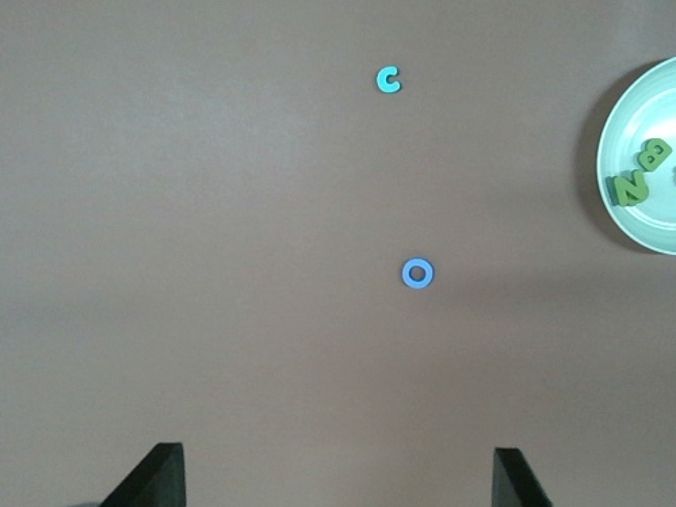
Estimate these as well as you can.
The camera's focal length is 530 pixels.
Q: Between the point at x=329, y=56 and the point at x=232, y=411, which is at greater depth?
(A) the point at x=329, y=56
(B) the point at x=232, y=411
A: (B)
Q: Please report the distance between the lens and the point at x=451, y=79.
(A) 1.115 m
(B) 0.530 m
(C) 2.347 m
A: (B)
Q: What's the camera depth reading for the point at x=56, y=45?
(A) 0.369 m
(B) 0.562 m
(C) 0.242 m
(D) 0.856 m
A: (B)
Q: Tell me the distance between the point at x=232, y=411 and the point at x=518, y=8.
(A) 0.533 m
(B) 1.118 m
A: (A)
Q: I'd like the distance from the camera to the point at x=497, y=285.
(A) 0.563 m
(B) 1.153 m
A: (A)
Q: Looking at this photo, what's the depth of the point at x=203, y=84?
(A) 0.236 m
(B) 0.362 m
(C) 0.154 m
(D) 0.555 m
A: (D)
Q: What is the distance between the point at x=329, y=56 and the point at x=497, y=285, measured point to point?
(A) 0.642 m
(B) 0.297 m
A: (B)
